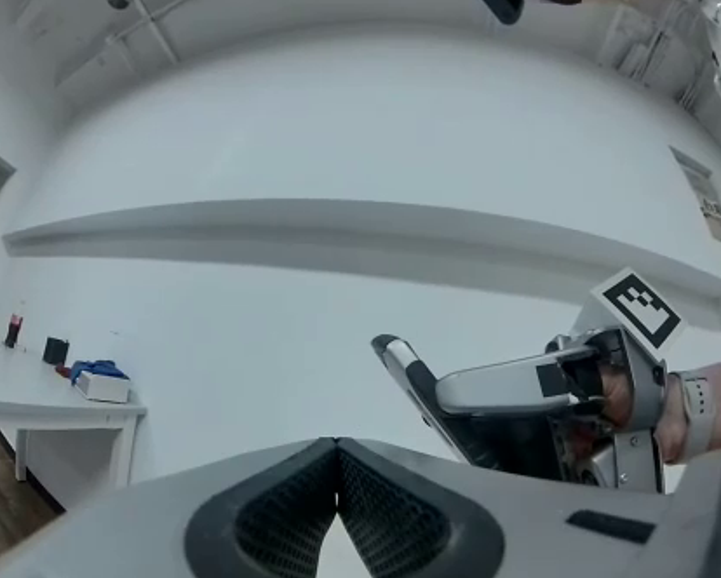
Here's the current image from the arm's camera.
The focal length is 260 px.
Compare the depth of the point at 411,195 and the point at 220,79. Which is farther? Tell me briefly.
The point at 220,79 is further away.

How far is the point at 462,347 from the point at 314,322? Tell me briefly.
That's roughly 44.6 cm.

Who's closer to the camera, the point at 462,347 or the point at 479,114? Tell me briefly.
It looks like the point at 462,347 is nearer.

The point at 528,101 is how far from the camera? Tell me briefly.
I'd estimate 92.0 cm.

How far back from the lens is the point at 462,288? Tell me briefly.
The depth is 80.4 cm.

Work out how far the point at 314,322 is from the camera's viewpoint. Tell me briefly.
Approximately 78.5 cm.

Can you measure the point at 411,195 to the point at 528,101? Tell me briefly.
The distance is about 81.6 cm.

